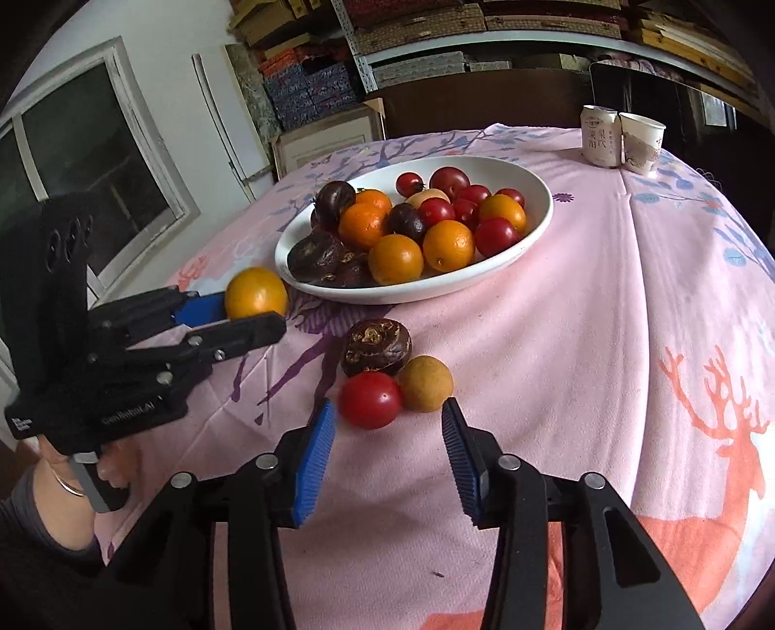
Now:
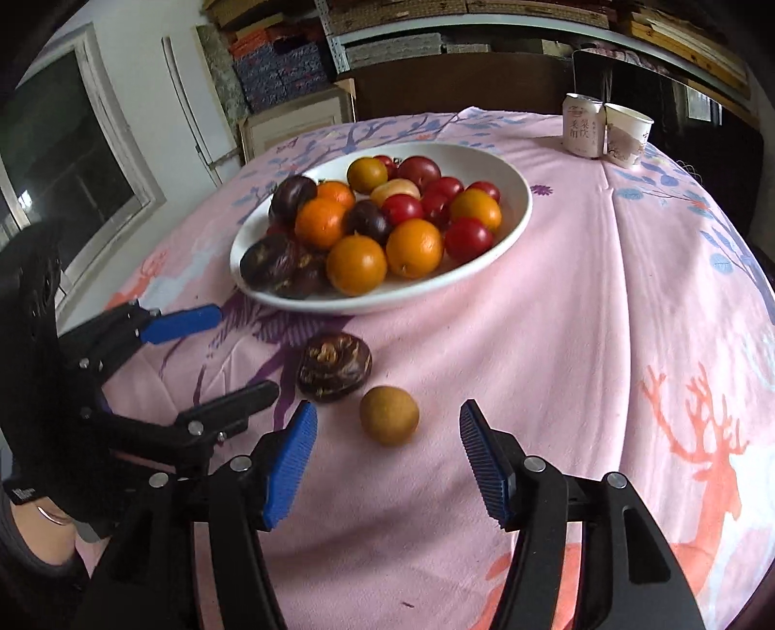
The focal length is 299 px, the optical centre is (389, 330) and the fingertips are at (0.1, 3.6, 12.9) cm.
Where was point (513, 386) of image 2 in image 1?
[540, 365]
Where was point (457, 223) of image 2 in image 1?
[485, 224]
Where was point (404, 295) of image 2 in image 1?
[439, 285]
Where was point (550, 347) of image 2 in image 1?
[573, 331]
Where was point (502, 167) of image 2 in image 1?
[526, 175]
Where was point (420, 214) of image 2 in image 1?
[452, 216]
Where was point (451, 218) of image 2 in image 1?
[480, 221]
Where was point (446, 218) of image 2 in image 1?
[476, 221]
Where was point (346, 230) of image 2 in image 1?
[386, 231]
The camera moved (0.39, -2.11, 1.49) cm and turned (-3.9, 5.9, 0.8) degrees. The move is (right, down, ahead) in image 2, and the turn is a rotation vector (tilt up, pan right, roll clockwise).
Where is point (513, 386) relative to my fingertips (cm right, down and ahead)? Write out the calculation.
Same point in image 1: (540, 365)
Lens distortion: large, but it mostly cancels out here
With the camera's turn undone = (540, 365) rotated by (3.9, -5.9, -0.8) degrees = (503, 342)
Shift in y = 342 − 386 = -44 px
Pixels from centre = 342 − 330 = 12 px
Depth = (focal length × move down − pixels from centre × move ahead) ÷ shift = (299 × (-2.11) − 12 × 1.49) ÷ (-44) = (-630.89 − 17.88) ÷ (-44) = -648.77 ÷ (-44) = 14.7 cm
Right of the camera ≈ 6.6 cm
Down from the camera ≈ 3.0 cm
Offset = (right, down, depth) − fingertips = (6.6, 3.0, 14.7) − (0.1, 3.6, 12.9) = (6.5, -0.6, 1.8) cm
If I closed now, would that point be between the fingertips? no
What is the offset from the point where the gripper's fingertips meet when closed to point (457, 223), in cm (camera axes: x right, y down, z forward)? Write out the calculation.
Same point in image 1: (485, 224)
Lens distortion: too large to triangulate
Estimated depth ≈ 17.2 cm
Right of the camera ≈ 4.1 cm
Down from the camera ≈ -6.5 cm
Offset = (right, down, depth) − fingertips = (4.1, -6.5, 17.2) − (0.1, 3.6, 12.9) = (4.0, -10.1, 4.3) cm
If I closed now, would that point be between the fingertips? no
